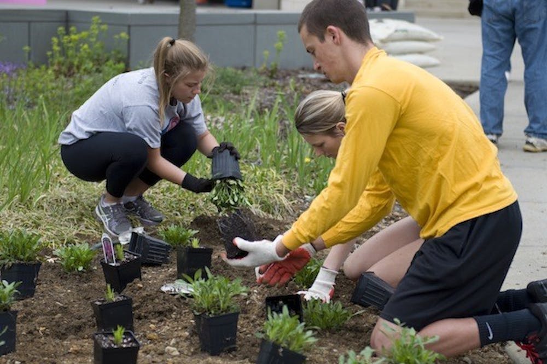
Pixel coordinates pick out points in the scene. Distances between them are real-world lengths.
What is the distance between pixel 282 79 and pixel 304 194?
397 centimetres

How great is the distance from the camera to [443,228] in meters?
3.36

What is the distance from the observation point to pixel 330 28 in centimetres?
321

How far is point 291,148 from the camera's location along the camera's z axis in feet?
18.9

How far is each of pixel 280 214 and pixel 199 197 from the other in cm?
46

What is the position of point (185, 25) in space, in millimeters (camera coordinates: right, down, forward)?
(-778, -1379, 8227)

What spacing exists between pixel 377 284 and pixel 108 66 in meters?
4.82

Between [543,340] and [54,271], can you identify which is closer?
[543,340]

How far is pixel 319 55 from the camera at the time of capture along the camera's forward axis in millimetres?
3281

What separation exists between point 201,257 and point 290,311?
631 millimetres

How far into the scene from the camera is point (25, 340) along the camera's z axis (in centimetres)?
341

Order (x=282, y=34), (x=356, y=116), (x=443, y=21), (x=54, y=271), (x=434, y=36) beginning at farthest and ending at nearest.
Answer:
(x=443, y=21)
(x=434, y=36)
(x=282, y=34)
(x=54, y=271)
(x=356, y=116)

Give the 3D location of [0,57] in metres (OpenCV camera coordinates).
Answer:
(-2.60, -1.19, 8.89)

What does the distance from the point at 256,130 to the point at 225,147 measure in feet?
5.29

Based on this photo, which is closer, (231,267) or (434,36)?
(231,267)

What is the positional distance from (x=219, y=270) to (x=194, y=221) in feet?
2.29

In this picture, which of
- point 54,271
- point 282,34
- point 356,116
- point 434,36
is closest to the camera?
point 356,116

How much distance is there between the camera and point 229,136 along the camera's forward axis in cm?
586

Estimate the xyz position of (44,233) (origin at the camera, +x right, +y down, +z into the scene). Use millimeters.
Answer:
(-1124, 252, 4582)

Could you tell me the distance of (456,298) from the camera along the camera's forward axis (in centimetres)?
336

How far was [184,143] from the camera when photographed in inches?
191

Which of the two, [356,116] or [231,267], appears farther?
[231,267]

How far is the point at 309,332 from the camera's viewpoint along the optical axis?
3.02 metres
